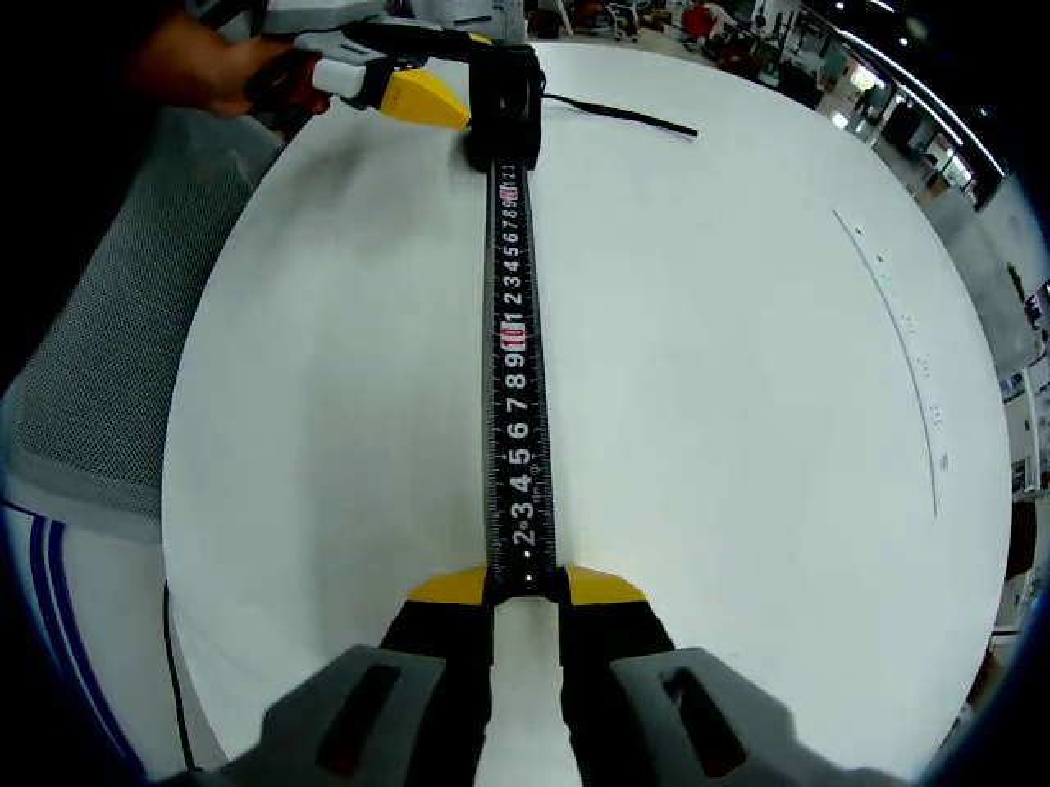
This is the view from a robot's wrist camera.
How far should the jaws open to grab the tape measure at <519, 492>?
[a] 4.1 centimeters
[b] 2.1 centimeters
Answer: b
